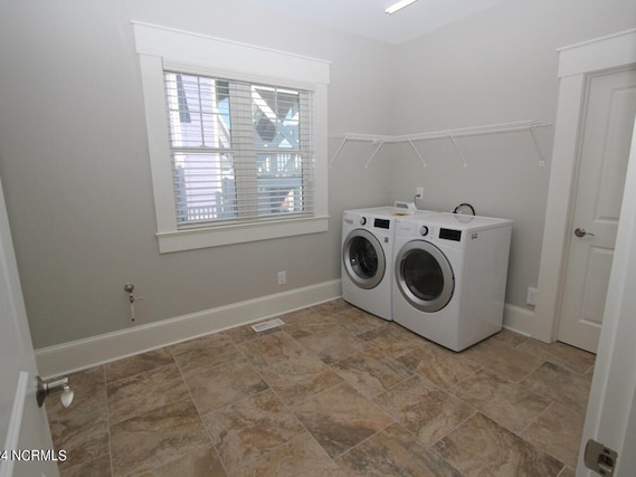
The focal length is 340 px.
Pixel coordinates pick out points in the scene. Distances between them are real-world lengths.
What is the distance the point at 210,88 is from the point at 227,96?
0.43ft

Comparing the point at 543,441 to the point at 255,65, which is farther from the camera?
the point at 255,65

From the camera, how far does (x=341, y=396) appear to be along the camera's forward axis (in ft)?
6.59

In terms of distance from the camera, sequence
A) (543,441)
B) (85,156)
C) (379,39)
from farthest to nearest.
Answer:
1. (379,39)
2. (85,156)
3. (543,441)

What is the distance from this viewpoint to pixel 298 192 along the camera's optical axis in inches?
123

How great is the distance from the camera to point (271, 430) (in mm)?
1759

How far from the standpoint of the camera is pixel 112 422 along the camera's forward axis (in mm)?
1838

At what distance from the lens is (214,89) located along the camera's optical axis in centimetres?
255

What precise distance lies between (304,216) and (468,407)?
1.97m

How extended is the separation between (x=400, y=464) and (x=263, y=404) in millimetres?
804

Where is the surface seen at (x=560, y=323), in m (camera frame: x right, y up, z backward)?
(1.84, -0.64, -2.54)

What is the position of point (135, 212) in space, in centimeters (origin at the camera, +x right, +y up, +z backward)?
(-125, 18, -237)

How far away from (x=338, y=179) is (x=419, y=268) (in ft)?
3.85

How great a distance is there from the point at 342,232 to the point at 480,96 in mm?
1628

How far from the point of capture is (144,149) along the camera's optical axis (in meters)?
2.34

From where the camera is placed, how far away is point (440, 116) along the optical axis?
3050mm

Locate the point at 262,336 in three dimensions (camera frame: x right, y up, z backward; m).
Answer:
(-0.44, -0.79, -2.73)

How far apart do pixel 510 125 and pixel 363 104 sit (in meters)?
1.36

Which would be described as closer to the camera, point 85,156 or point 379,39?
point 85,156

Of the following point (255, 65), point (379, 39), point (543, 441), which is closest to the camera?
point (543, 441)

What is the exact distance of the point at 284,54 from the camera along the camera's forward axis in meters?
2.77

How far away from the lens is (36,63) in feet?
6.46

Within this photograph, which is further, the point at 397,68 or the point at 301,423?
the point at 397,68
